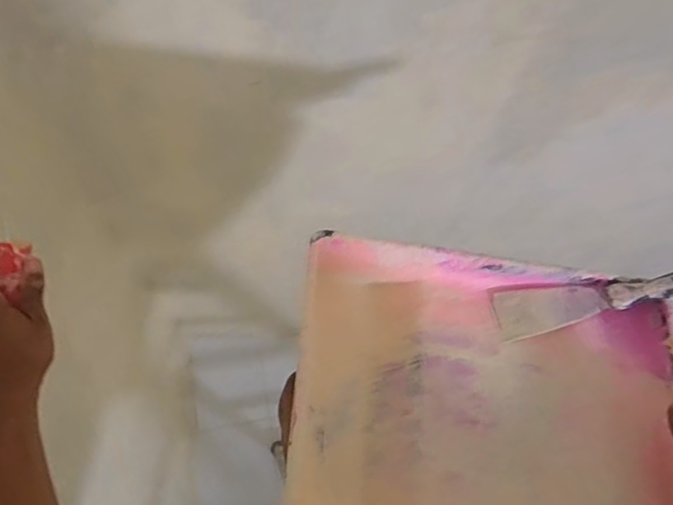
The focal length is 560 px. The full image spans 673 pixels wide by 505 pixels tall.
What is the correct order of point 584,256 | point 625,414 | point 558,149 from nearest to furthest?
point 625,414
point 558,149
point 584,256

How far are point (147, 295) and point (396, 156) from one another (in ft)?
3.510

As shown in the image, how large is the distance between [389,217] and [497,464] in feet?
2.329

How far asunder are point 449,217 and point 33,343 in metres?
0.852

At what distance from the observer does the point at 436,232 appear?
3.875 feet

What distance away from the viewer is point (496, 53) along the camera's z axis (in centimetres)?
87.1

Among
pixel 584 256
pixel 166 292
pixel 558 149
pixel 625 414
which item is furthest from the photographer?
pixel 166 292

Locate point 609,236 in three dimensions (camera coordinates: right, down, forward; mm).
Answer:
(607, -37, 1238)

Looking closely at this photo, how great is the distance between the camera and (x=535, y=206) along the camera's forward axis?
3.959 ft

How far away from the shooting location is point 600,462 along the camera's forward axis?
0.496 meters

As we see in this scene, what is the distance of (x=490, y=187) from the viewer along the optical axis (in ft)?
3.765

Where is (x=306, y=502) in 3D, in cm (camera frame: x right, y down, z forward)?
(-2.6, 21.1, 46.9)

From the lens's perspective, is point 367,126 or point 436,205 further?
point 436,205

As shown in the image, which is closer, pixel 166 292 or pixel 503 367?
pixel 503 367

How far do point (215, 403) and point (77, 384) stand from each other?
1.291 meters

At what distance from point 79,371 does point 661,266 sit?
49.75 inches

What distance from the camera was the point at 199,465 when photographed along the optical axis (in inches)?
83.58

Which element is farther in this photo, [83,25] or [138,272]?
[138,272]

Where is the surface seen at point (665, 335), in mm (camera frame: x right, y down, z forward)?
(314, 80, 535)

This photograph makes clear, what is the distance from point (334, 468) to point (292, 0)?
0.603 meters

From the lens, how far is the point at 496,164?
1114 millimetres

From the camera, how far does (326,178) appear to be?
41.77 inches

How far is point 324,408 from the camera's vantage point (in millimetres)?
513
